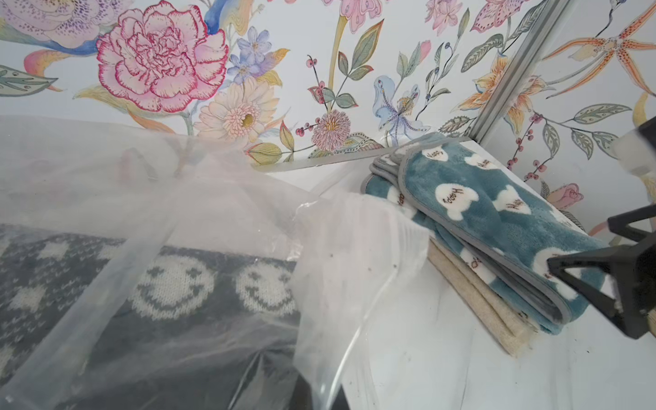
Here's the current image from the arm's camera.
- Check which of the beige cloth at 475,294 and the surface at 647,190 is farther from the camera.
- The surface at 647,190.
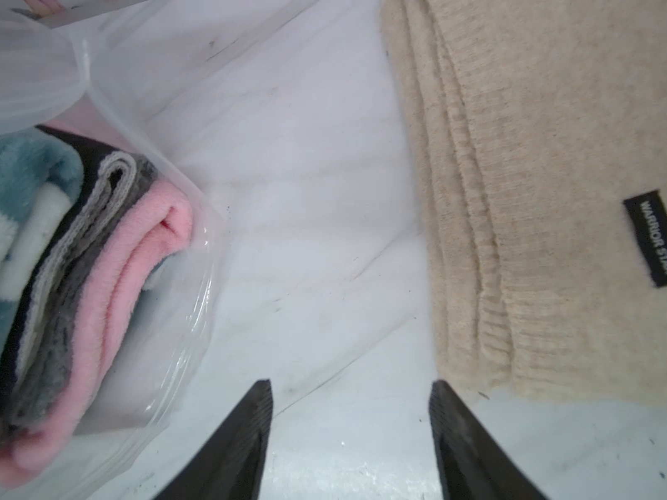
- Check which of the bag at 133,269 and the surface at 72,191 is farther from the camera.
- The bag at 133,269.
